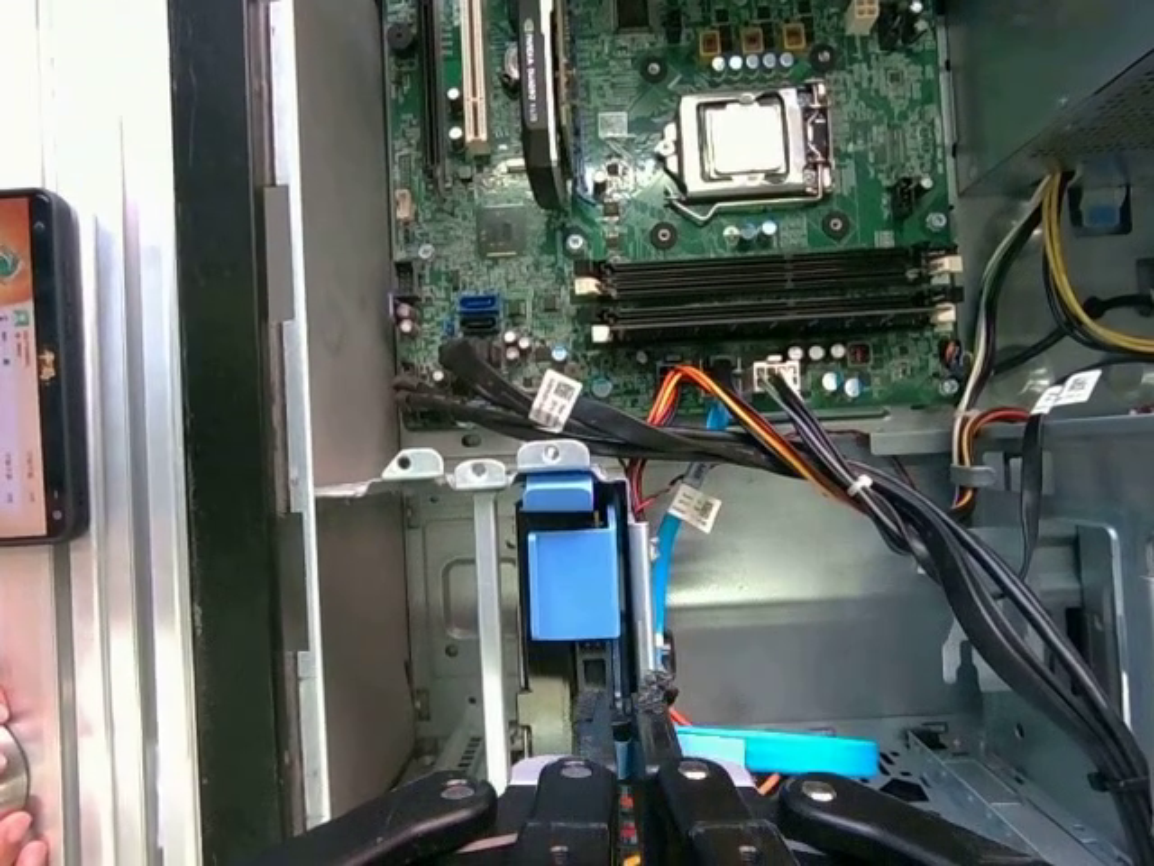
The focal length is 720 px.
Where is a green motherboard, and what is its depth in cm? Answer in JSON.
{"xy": [723, 202], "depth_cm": 30.9}
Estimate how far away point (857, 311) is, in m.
0.299
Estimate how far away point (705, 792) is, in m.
0.104
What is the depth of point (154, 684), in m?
0.338
